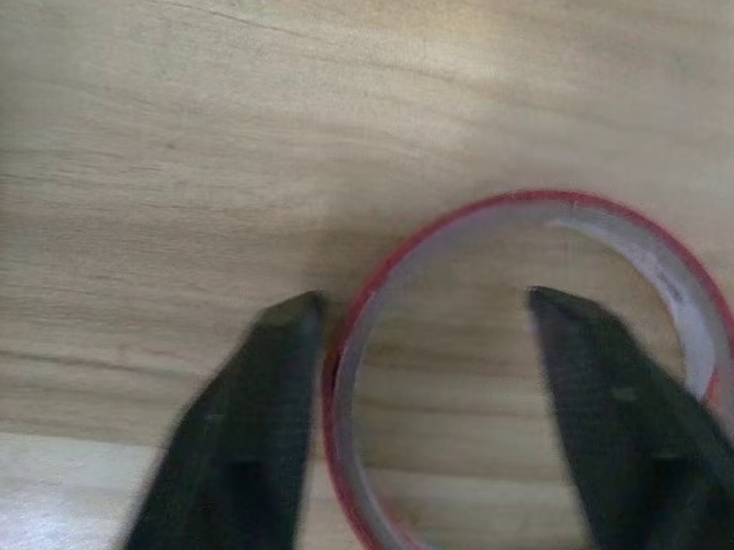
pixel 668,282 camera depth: 12 centimeters
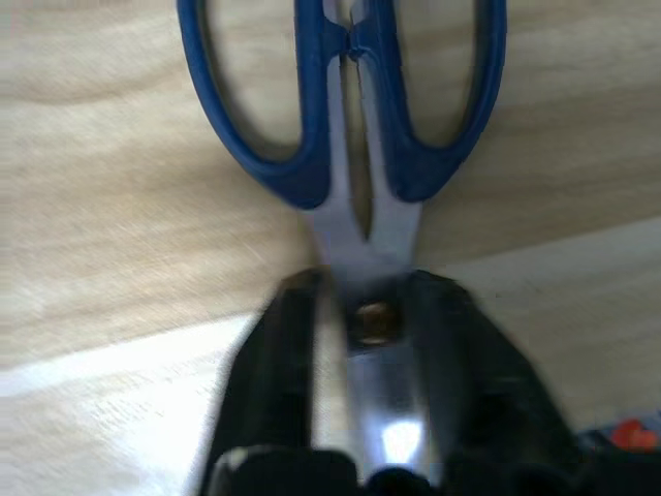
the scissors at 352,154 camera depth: 10 centimeters
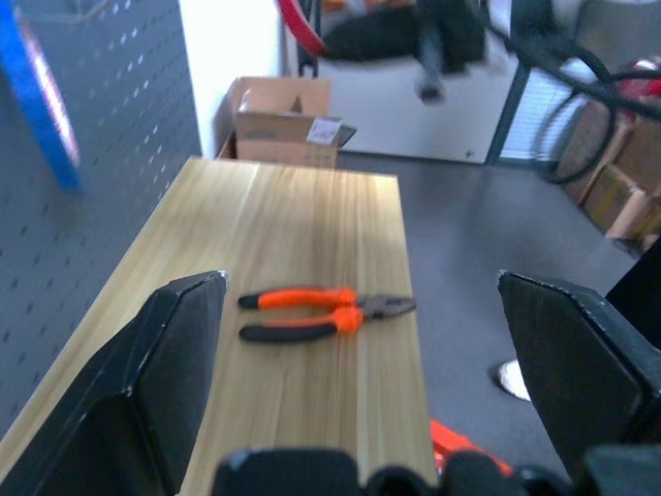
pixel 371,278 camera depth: 40 centimeters
